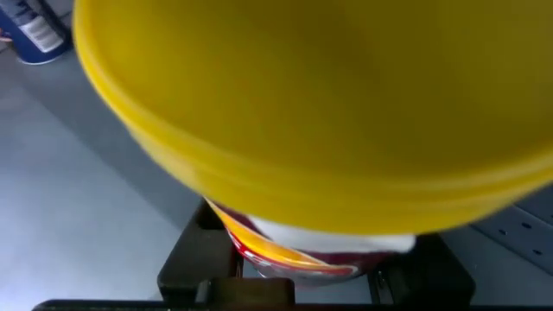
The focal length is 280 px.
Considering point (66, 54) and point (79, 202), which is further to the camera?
point (66, 54)

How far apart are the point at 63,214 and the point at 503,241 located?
37.4cm

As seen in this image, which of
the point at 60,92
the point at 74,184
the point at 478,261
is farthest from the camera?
the point at 60,92

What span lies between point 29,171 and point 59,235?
81mm

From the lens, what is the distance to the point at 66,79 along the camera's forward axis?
33.5 cm

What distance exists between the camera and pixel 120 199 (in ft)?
0.846

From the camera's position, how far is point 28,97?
0.321m

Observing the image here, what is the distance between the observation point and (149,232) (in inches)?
9.52

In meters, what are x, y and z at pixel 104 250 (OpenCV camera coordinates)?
(-0.142, 0.078, 0.235)

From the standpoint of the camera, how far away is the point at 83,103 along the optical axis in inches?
12.45

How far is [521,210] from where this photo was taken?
0.202 metres

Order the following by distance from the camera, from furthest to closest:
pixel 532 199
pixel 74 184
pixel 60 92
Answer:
pixel 60 92 → pixel 74 184 → pixel 532 199

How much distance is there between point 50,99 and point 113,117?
0.085m

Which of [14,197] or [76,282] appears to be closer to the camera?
[76,282]

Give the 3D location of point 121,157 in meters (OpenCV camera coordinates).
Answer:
(-0.152, 0.001, 0.280)

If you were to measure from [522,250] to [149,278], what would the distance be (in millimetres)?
296

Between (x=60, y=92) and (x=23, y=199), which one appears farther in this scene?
(x=60, y=92)

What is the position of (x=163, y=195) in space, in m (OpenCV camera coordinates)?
(-0.102, 0.036, 0.259)

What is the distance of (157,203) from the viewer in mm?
255

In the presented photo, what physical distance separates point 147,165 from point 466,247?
0.959 ft

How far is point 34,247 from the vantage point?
23.7 centimetres

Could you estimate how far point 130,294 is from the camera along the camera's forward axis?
8.58 inches

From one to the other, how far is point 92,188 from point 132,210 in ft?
0.158
